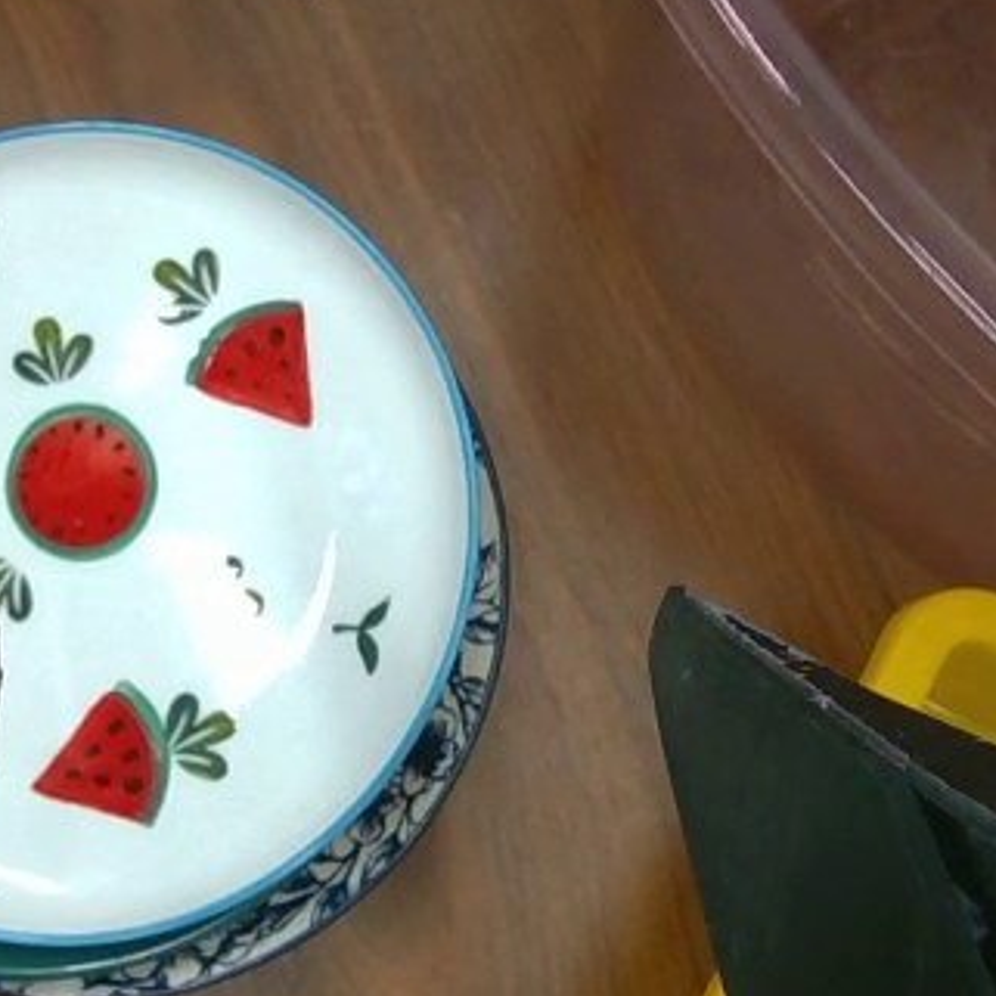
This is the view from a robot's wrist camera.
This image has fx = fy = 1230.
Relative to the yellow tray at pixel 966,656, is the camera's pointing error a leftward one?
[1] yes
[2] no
[1] yes
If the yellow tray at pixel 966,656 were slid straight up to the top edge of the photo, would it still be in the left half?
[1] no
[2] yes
[1] no
